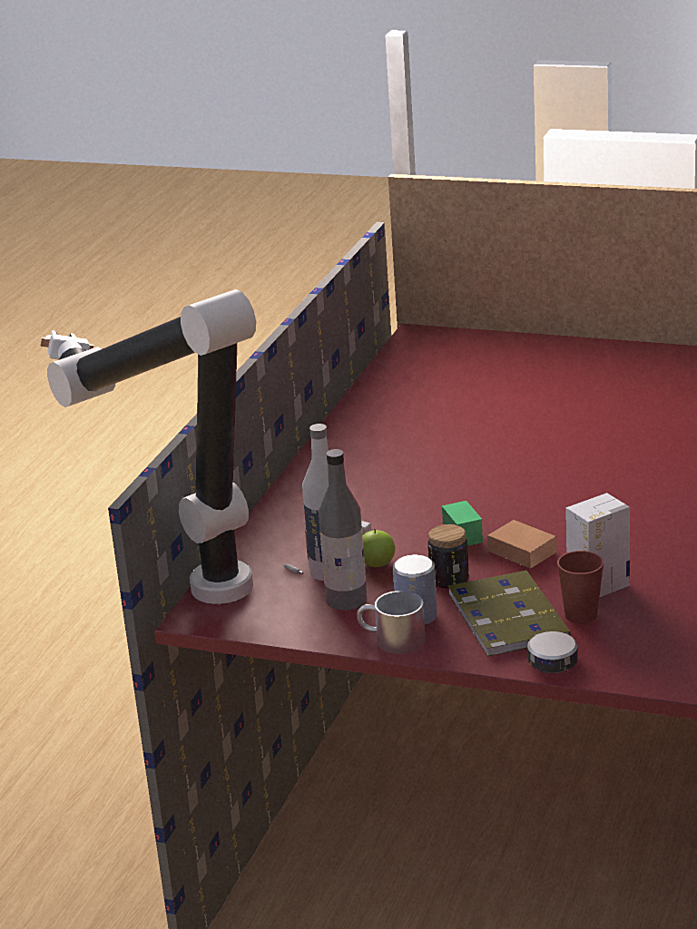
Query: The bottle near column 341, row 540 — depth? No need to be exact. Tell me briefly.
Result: Roughly 3.3 m.
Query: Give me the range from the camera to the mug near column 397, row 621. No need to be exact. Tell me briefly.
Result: Close to 3.2 m.
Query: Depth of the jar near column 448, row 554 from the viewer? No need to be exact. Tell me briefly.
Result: Depth: 3.4 m.
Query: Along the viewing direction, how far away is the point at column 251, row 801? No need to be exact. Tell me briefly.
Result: I'd say 4.0 m.
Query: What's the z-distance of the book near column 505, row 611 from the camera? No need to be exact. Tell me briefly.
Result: Estimated at 3.3 m.
